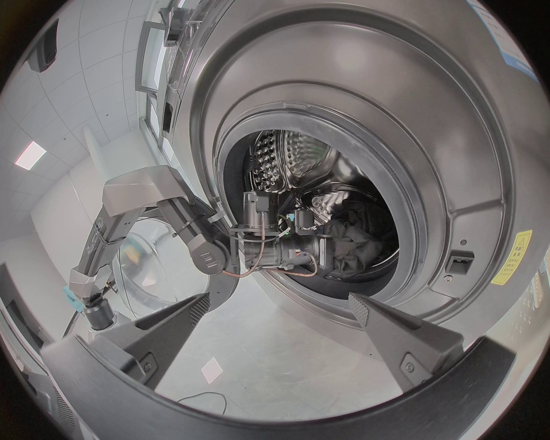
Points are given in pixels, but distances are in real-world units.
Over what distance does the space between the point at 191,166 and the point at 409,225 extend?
37.3cm

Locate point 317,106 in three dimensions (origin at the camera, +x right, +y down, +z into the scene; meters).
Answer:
(0.028, -0.077, 0.084)

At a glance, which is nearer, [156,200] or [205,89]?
[205,89]

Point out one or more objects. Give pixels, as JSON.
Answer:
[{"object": "white panelled ceiling", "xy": [106, 68]}, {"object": "glowing rectangular light panel", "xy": [29, 154]}]

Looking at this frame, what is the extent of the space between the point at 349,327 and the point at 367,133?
0.333m

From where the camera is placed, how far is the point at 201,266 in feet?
0.675

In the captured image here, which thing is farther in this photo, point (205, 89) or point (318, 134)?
point (205, 89)

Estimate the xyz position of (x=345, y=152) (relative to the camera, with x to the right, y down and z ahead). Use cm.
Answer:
(4.7, -4.6, 9.0)

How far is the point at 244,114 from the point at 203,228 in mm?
162

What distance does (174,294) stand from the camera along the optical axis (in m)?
0.382

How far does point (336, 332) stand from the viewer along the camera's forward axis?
0.315 metres

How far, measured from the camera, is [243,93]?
0.114 m

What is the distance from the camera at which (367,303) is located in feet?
0.244

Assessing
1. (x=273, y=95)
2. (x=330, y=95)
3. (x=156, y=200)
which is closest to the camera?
(x=330, y=95)

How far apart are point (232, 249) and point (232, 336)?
58.8 centimetres

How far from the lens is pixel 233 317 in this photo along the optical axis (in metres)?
0.641

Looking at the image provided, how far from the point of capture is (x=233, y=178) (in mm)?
253

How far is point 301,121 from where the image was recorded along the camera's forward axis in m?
0.096
